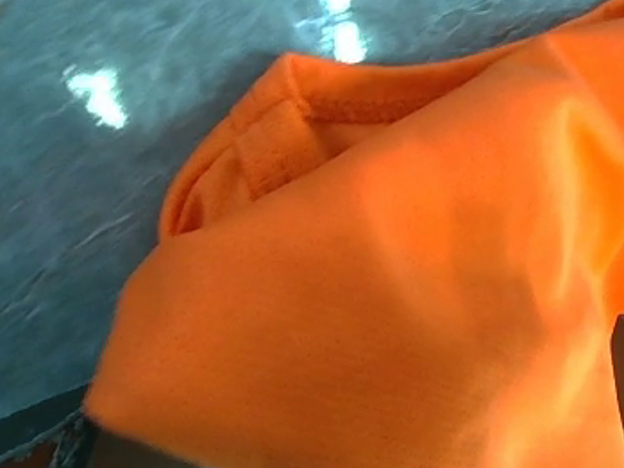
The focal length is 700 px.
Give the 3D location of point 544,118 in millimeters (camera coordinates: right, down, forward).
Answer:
(46, -23, 134)

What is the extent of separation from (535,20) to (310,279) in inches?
4.60

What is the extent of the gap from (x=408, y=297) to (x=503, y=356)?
2.3 centimetres

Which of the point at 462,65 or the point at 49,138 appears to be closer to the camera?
the point at 49,138

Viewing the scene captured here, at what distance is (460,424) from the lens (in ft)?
0.381

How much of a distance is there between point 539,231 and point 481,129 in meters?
0.023

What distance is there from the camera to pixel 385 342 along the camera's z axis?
11.4 centimetres

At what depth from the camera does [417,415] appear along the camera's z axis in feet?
0.372

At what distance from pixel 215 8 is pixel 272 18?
0.012m

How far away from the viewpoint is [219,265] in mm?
110

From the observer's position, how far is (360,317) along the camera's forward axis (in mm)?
114

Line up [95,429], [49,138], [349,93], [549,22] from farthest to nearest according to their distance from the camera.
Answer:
[549,22] → [349,93] → [49,138] → [95,429]

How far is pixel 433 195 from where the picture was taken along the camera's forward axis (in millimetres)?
125

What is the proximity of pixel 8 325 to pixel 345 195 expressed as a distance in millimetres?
66

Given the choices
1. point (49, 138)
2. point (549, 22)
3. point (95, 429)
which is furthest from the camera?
point (549, 22)

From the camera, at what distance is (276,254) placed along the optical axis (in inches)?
4.44

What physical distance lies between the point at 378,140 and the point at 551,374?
58 millimetres

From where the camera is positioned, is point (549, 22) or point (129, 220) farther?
point (549, 22)

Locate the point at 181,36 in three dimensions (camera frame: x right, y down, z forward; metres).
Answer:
(-0.024, -0.037, 0.138)

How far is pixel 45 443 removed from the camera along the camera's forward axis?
88 mm

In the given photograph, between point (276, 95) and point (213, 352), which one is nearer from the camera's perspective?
point (213, 352)

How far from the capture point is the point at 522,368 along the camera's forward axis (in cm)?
12.8

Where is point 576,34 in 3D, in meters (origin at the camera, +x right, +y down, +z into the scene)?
(0.063, -0.047, 0.160)
